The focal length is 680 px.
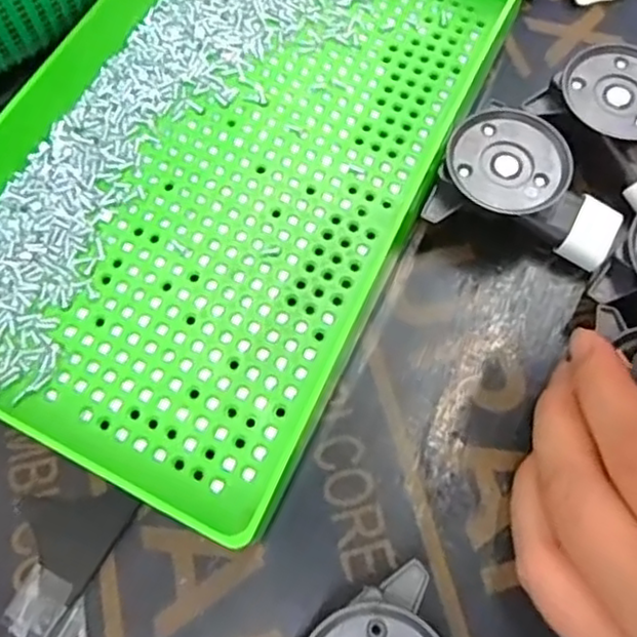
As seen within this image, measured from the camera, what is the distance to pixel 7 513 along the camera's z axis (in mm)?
226

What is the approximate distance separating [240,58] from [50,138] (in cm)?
8.2

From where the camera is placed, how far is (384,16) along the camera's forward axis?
0.277 meters

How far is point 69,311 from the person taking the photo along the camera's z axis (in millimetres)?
235

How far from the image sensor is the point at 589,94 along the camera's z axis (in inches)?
9.61

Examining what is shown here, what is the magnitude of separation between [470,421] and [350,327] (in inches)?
1.98

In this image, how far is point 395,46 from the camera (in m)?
0.272

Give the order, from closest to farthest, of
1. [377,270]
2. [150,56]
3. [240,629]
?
1. [240,629]
2. [377,270]
3. [150,56]

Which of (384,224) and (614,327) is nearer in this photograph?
(614,327)

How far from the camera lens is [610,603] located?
172mm

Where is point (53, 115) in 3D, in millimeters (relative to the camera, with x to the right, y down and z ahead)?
(-103, -79, 257)

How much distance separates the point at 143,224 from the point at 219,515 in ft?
0.344

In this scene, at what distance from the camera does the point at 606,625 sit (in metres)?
0.173

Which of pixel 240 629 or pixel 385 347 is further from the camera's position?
pixel 385 347

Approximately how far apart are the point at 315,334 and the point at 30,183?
0.121m

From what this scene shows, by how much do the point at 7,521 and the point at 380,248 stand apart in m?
0.150

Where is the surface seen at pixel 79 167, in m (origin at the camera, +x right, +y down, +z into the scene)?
(-0.090, -0.057, 0.251)

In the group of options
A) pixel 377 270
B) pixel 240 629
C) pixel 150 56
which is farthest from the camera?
pixel 150 56

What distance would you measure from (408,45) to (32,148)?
156 millimetres

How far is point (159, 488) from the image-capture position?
0.215 meters

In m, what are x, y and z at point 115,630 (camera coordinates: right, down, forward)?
(-0.060, 0.091, 0.213)

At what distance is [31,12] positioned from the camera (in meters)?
0.238

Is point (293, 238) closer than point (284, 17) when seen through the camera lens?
Yes
